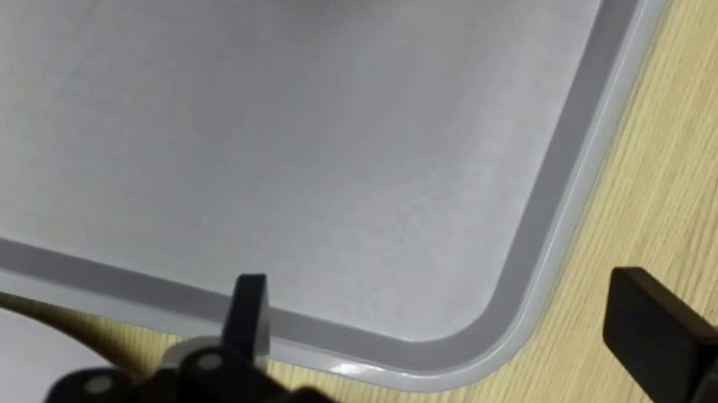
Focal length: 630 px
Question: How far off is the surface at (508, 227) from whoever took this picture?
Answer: 30.7 centimeters

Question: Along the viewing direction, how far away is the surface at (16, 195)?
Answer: 28.9 centimeters

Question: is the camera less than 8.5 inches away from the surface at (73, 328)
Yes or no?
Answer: no

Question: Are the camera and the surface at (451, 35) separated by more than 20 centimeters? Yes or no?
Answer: yes

